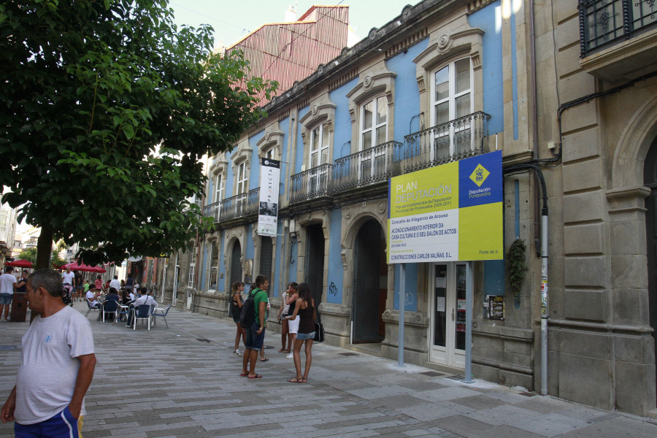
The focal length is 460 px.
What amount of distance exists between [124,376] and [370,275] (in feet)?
23.3

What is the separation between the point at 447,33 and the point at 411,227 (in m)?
4.50

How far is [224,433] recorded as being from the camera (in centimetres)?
508

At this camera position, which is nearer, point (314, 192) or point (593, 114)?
point (593, 114)

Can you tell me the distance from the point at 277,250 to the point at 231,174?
711 centimetres

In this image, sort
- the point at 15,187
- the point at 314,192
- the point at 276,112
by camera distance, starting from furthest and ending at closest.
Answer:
1. the point at 276,112
2. the point at 314,192
3. the point at 15,187

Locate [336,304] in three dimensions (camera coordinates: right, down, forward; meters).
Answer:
(0.22, 2.41, 12.96)

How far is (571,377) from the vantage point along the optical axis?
713 cm

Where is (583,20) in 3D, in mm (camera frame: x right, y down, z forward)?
(4039, -3137, 7242)

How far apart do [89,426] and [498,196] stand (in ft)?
22.8

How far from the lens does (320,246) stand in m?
15.5

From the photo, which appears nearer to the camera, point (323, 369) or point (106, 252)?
point (106, 252)

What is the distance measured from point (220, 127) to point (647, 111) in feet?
21.1

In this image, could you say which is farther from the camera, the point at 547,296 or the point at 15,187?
the point at 547,296

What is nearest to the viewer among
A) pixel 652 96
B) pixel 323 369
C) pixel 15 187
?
pixel 15 187

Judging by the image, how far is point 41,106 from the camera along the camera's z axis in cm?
461

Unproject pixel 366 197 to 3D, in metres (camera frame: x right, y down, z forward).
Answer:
(0.99, -0.57, 12.04)

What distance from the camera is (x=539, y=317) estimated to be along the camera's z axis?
25.5ft

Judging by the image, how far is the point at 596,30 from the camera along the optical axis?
7.17m

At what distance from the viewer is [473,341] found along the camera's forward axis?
882cm

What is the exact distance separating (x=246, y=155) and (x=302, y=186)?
619cm

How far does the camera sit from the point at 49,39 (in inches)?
182

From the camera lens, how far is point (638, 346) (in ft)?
21.4
